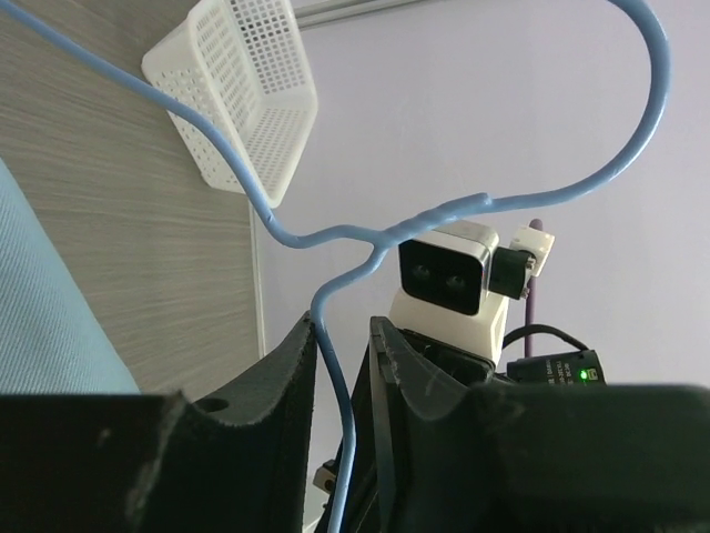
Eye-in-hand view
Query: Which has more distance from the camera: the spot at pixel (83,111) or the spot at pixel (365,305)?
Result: the spot at pixel (365,305)
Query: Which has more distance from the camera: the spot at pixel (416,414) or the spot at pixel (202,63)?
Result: the spot at pixel (202,63)
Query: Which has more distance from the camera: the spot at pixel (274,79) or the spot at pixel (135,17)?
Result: the spot at pixel (274,79)
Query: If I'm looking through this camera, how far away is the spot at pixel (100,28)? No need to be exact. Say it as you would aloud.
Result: four hundred seventy-three millimetres
